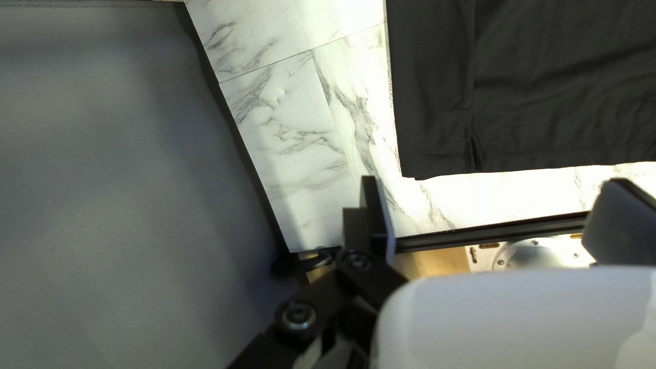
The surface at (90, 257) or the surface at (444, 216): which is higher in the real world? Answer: The surface at (90, 257)
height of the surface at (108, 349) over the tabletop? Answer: About 31.4 centimeters
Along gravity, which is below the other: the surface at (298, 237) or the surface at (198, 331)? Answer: The surface at (298, 237)
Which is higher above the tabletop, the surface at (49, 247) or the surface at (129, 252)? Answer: The surface at (49, 247)
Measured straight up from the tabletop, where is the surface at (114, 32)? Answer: About 11.2 centimeters
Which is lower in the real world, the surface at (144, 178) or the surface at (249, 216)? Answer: The surface at (249, 216)
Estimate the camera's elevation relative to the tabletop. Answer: About 51.3 centimeters
